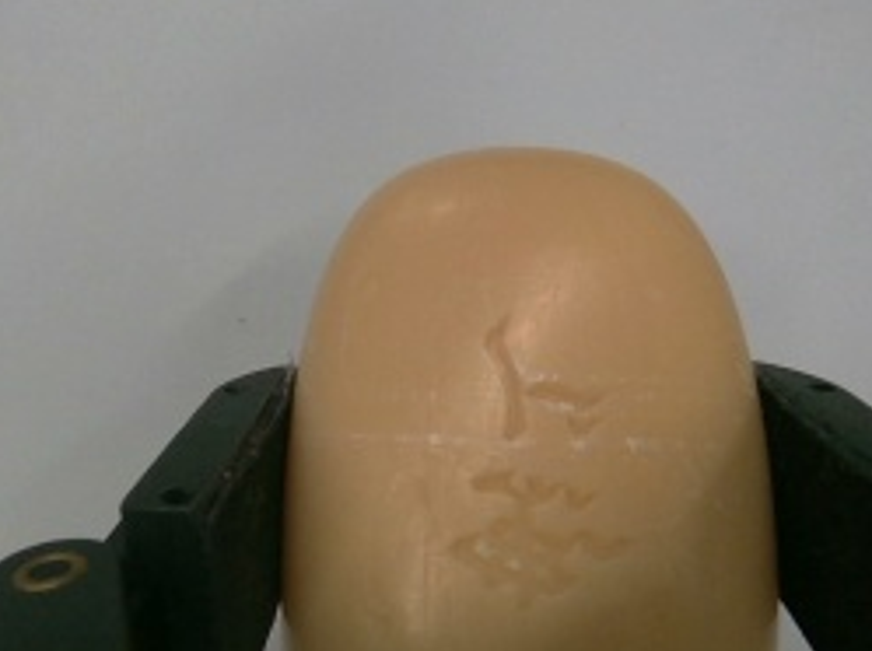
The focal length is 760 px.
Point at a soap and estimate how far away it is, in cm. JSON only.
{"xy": [534, 586], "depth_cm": 7.2}
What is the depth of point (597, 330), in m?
0.081
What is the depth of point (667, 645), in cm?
7.3
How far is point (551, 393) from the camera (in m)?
0.078
